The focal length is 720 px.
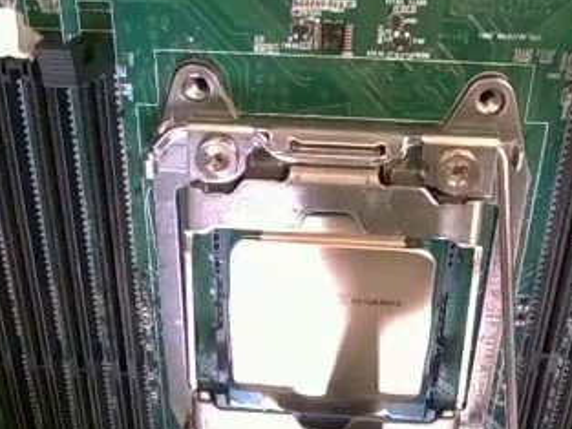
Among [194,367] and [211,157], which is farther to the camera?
[194,367]

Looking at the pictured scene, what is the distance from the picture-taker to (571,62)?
133 millimetres

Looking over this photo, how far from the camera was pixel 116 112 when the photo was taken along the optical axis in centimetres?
14.6

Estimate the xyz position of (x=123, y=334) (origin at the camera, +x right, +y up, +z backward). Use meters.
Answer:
(-0.038, -0.028, -0.167)

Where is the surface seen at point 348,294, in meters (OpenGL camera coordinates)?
(0.013, -0.017, -0.149)

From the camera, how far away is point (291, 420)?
16.4cm

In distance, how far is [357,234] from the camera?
0.474ft

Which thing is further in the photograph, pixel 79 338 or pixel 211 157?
pixel 79 338

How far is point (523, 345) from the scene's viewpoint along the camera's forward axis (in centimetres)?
15.6

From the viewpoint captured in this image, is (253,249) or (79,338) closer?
(253,249)

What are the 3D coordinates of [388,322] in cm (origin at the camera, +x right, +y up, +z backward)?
(2.2, -2.3, -15.1)

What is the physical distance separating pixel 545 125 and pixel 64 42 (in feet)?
0.294

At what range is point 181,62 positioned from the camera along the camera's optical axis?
0.142 m

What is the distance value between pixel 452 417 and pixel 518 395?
0.62 inches

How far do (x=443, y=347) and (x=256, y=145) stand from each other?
0.060 metres

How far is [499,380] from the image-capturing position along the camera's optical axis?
0.525 feet

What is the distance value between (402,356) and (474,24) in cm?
6.9

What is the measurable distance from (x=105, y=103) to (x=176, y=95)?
0.014 m

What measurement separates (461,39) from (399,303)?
53mm

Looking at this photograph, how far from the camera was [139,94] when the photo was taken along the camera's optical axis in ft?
0.476

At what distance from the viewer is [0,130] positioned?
0.147 metres
